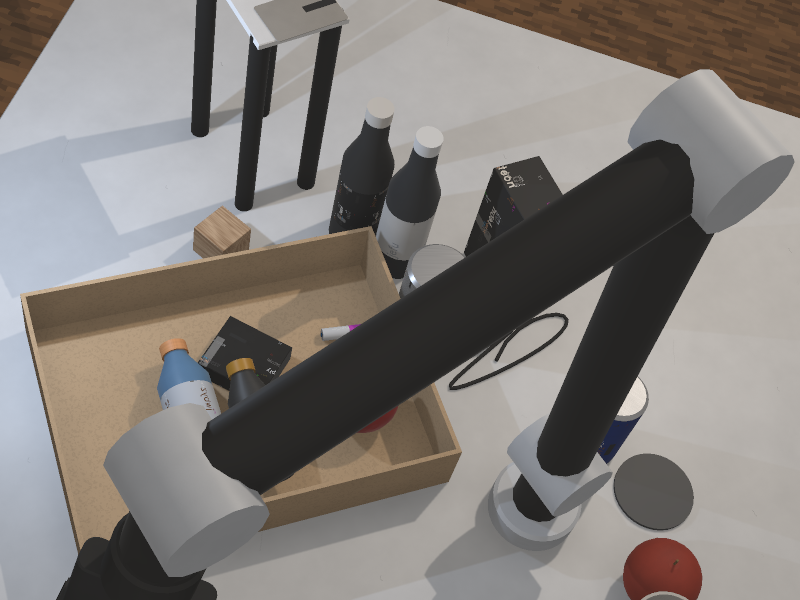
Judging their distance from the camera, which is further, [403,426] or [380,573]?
[403,426]

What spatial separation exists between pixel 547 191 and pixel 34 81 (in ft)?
2.201

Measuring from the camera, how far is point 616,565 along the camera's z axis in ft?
4.633

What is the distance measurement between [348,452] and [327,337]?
5.59 inches

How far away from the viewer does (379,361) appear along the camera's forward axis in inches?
32.00

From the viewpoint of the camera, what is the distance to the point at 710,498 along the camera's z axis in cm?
147.6

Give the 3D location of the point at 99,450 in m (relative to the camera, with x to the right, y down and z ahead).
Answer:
(-0.320, 0.160, 1.384)

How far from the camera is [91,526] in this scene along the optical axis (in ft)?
4.388

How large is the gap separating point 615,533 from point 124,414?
1.813 feet

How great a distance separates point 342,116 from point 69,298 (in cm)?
46.2

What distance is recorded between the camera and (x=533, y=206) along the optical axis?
1.444 m

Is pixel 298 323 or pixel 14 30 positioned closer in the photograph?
pixel 298 323

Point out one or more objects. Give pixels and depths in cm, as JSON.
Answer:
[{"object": "block", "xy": [221, 234], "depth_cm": 150.6}, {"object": "coaster", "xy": [653, 491], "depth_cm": 146.4}]

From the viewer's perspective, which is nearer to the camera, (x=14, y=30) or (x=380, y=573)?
(x=380, y=573)

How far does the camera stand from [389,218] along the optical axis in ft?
4.874

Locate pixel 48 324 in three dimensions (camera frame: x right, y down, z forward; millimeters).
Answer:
(-391, 27, 1447)

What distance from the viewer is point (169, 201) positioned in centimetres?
157.6

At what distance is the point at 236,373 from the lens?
1.399 m
